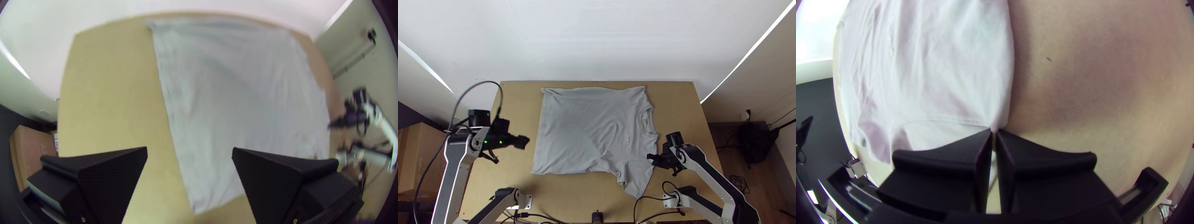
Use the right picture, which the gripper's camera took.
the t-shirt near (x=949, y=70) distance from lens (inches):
5
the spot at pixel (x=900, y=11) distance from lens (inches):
5
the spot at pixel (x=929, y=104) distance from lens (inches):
5
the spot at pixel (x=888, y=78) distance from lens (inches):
6
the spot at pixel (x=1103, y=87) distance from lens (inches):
3
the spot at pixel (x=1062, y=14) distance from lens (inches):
3
